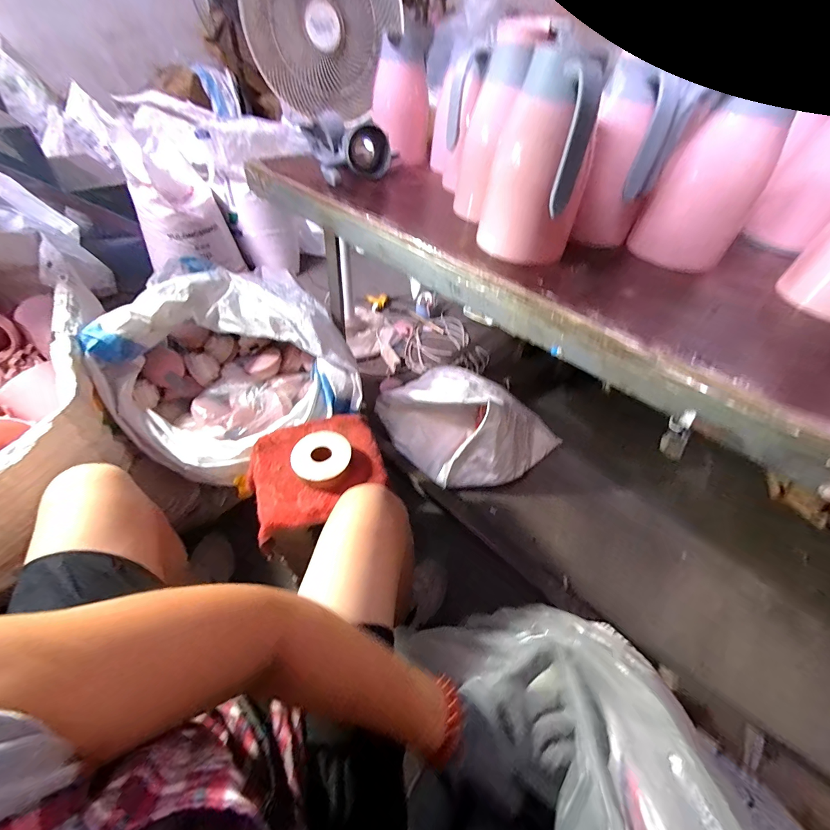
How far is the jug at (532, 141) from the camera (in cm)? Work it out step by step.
Edge pixels: (572, 46), (514, 264)
Actual span ≈ 30.7 cm
Apparent span = √((572 − 514)² + (264 − 46)²) = 226 px
Focal length ≈ 360 px
Depth = focal length × actual span ÷ apparent span = 360 × 30.7 ÷ 226 = 48.9 cm
